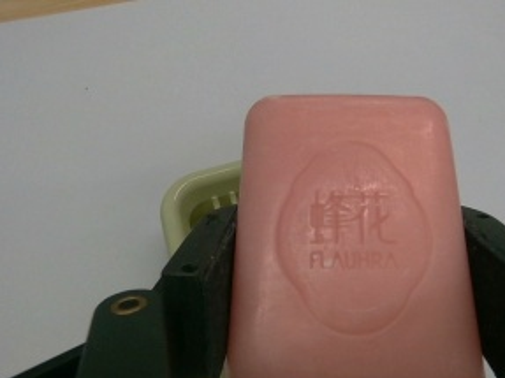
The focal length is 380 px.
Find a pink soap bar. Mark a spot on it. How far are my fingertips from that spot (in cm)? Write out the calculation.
Where the fingertips would meet: at (335, 236), depth ≈ 11.4 cm
Pink soap bar: at (352, 347), depth ≈ 6.7 cm
Ahead = object depth - fingertip depth = 6.7 - 11.4 = -4.7 cm
Right of the fingertips ≈ -0.1 cm
Down from the fingertips ≈ 1.6 cm
Total distance = sqrt(ahead^2 + right^2 + down^2) = sqrt((-4.7)^2 + (-0.1)^2 + 1.6^2) = 5.0 cm
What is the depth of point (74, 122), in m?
0.232
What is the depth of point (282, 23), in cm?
29.0
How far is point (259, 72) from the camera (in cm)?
26.2
